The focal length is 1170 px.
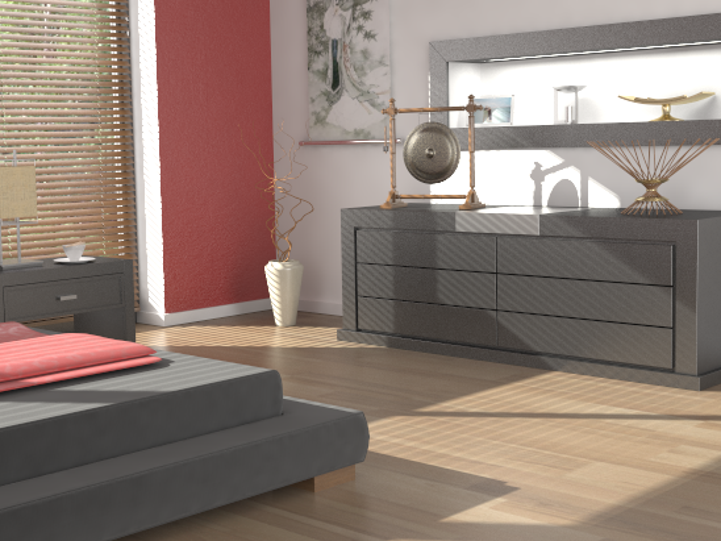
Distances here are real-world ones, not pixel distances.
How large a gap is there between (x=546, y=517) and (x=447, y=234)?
86.8 inches

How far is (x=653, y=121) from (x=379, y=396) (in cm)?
168

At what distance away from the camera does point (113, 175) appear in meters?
5.79

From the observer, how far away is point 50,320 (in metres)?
5.55

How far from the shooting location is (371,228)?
5.23 meters

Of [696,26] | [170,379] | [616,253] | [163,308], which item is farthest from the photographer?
[163,308]

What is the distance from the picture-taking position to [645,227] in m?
4.34

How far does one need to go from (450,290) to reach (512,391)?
0.79 meters

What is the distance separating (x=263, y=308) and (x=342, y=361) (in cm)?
156

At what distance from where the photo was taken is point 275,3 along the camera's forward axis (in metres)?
6.26

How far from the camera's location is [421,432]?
3688 mm

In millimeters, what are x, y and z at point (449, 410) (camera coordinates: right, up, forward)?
(297, -471, 3988)

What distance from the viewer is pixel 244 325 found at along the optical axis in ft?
19.2

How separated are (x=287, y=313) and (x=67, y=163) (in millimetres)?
1305

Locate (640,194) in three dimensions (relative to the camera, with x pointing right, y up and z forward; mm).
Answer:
(1158, 319, 4959)

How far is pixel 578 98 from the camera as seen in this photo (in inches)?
210

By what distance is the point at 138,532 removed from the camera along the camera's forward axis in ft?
9.04

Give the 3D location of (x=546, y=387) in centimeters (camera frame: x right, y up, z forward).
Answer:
(67, -43, 433)

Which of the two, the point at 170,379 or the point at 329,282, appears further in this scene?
the point at 329,282

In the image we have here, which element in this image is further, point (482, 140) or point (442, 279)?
point (482, 140)

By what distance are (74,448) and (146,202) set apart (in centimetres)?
336

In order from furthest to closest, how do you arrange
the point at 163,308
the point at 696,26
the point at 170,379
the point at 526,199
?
the point at 163,308
the point at 526,199
the point at 696,26
the point at 170,379

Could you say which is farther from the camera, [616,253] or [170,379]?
[616,253]
